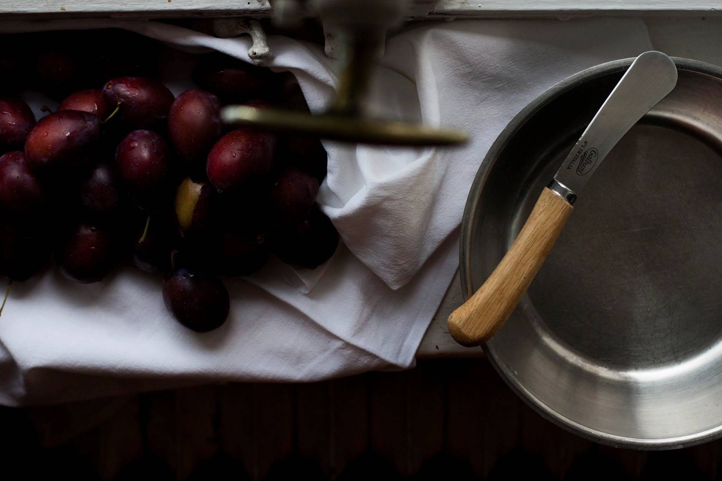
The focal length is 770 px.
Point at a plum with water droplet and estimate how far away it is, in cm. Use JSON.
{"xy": [195, 126], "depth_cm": 38.0}
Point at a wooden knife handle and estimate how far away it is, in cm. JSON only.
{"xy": [510, 272], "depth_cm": 38.0}
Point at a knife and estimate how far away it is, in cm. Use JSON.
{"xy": [561, 198], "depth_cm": 38.4}
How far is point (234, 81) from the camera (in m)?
0.400
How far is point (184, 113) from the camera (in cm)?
38.2
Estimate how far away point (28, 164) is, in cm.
38.5
